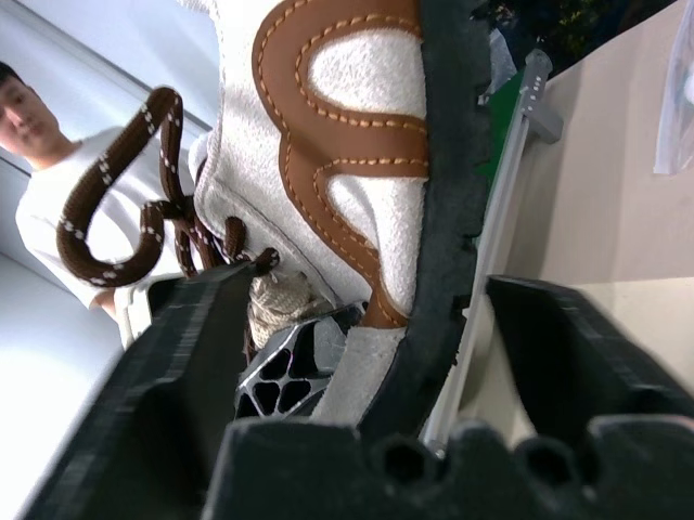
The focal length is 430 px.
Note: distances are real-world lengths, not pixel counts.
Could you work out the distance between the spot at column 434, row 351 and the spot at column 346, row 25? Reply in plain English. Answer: Looks like 8 cm.
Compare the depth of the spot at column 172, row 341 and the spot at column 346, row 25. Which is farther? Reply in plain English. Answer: My answer is the spot at column 346, row 25.
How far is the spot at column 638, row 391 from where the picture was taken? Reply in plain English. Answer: The depth is 6 cm.
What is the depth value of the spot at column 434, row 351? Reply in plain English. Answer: About 10 cm.
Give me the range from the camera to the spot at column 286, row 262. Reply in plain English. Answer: Depth: 13 cm.
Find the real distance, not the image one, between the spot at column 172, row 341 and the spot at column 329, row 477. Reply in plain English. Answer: Straight line: 4 cm.
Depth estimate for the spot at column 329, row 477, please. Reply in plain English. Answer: Close to 5 cm.
